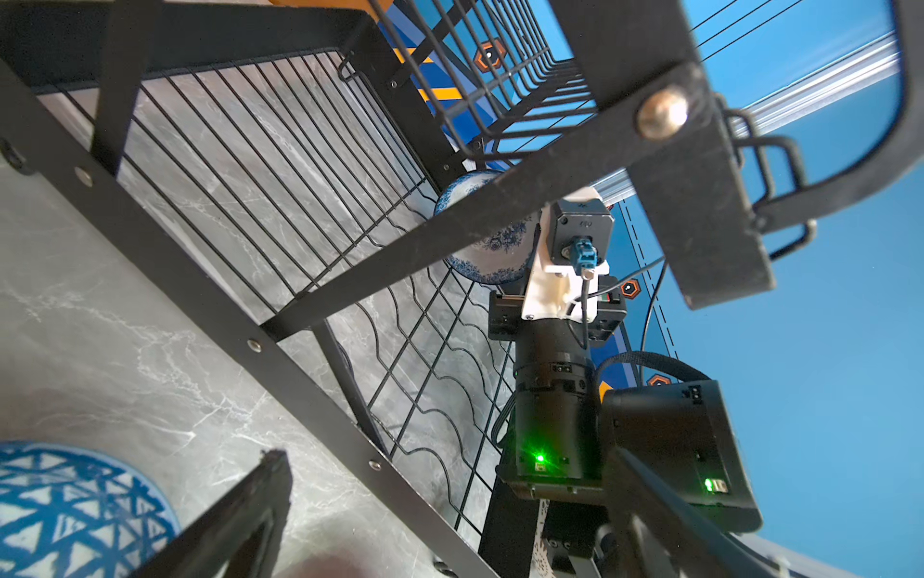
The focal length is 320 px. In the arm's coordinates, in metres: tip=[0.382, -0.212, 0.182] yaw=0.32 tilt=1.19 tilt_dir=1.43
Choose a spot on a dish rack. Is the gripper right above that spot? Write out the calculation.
Dish rack: at (261, 179)
Where the gripper would land: (234, 476)
Offset right in the picture ≈ -0.039 m (measured in the arm's xy plane; from this camera angle, the point appears right of the landing spot)
Offset up in the picture ≈ 0.187 m
Picture right, in the arm's axes = (cos(yaw), sin(yaw)) = (cos(0.32), sin(0.32)) = (0.949, 0.315)
Picture up, in the arm's axes = (-sin(yaw), cos(yaw)) = (-0.315, 0.949)
Move = offset right × picture right + offset up × picture up = -0.039 × (0.949, 0.315) + 0.187 × (-0.315, 0.949) = (-0.096, 0.165) m
Goal = tip + move = (0.382, -0.212) + (-0.096, 0.165) = (0.286, -0.047) m
Length of the move = √((-0.096)² + 0.165²) = 0.191 m
Lined up (within 0.02 m)? 0.191 ≥ 0.02, so no
